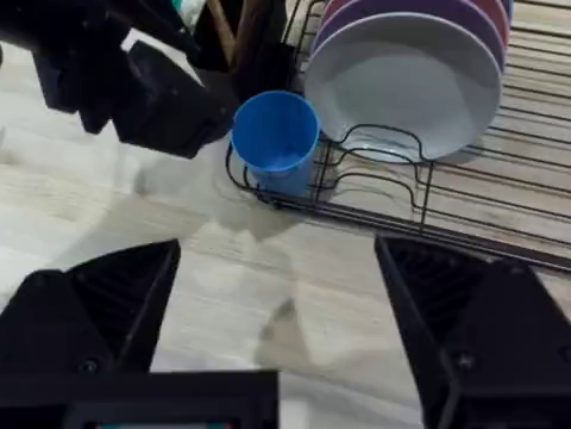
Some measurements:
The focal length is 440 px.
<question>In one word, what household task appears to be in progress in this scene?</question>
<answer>Tidying</answer>
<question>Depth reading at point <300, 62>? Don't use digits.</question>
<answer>Fifty-two centimetres</answer>
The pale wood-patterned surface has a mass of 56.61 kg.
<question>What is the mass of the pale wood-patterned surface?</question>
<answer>56.61 kg</answer>
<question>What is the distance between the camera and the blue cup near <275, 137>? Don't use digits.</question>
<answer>Forty-four centimetres</answer>
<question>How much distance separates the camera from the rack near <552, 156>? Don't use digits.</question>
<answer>Forty-seven centimetres</answer>
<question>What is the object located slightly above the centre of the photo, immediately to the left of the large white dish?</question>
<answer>A blue cup</answer>
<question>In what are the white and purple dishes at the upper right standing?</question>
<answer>In a black wire rack</answer>
